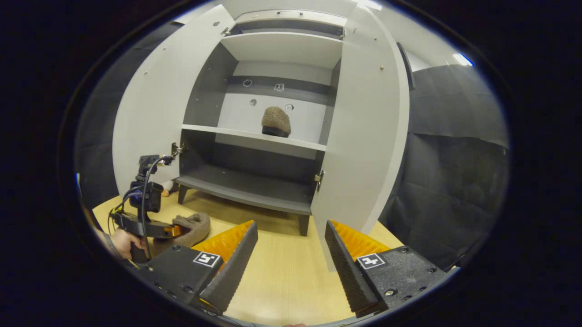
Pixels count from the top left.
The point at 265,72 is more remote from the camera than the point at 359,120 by 0.355 m.
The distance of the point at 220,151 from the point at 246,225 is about 0.598 m.
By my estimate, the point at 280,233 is 0.405 m from the camera.
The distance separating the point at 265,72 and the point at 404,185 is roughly 1.235 m.
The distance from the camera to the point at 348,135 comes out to 0.238 m.
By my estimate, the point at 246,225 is 0.130 m from the camera.
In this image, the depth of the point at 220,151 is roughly 0.629 m.
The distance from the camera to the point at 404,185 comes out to 0.855 m.
